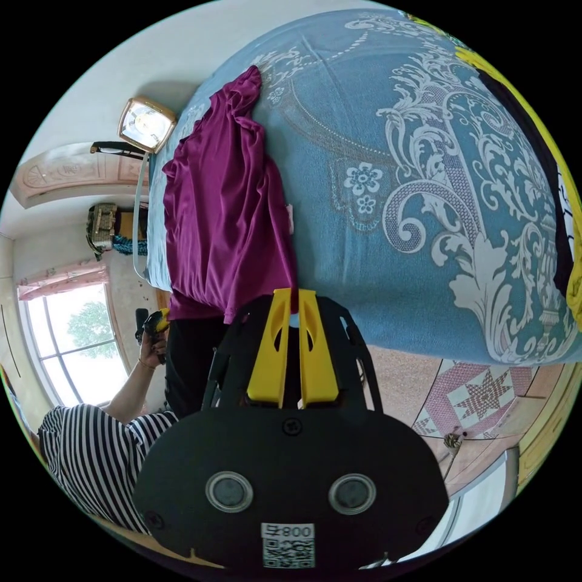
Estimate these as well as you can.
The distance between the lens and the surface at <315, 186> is 0.182 metres.
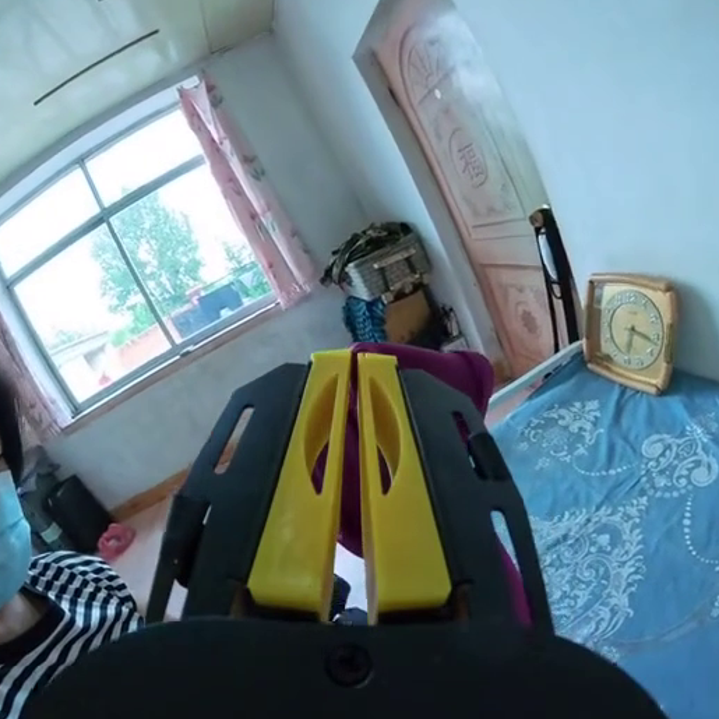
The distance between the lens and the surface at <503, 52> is 1.160 metres.
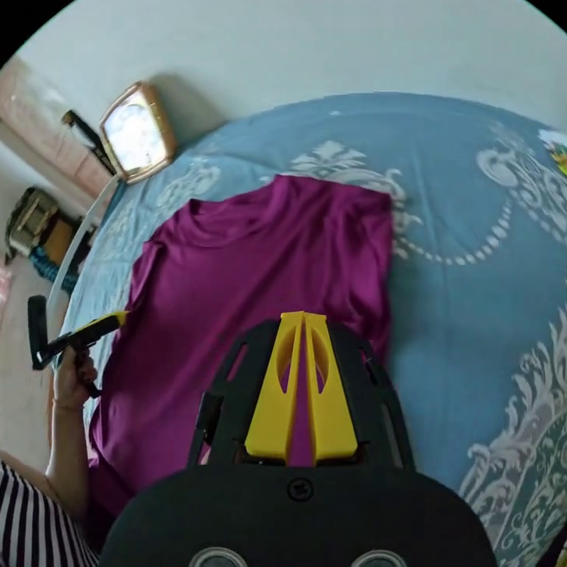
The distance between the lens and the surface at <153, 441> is 0.263 metres.
